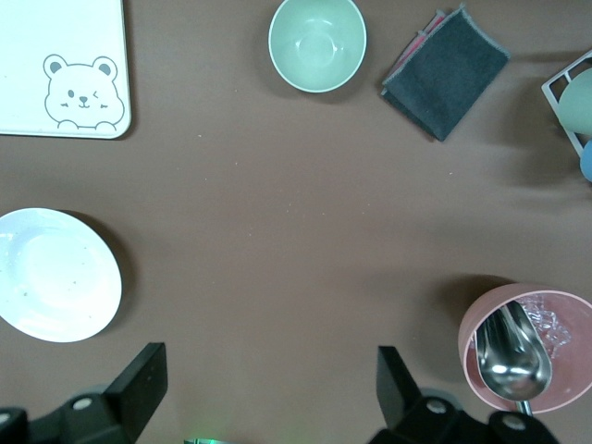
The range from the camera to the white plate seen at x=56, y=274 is 582 millimeters.
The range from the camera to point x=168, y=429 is 661 millimeters.
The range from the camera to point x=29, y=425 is 103 millimeters.
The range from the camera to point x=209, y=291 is 588 millimeters.
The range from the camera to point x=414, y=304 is 583 millimeters.
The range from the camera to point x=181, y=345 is 616 millimeters.
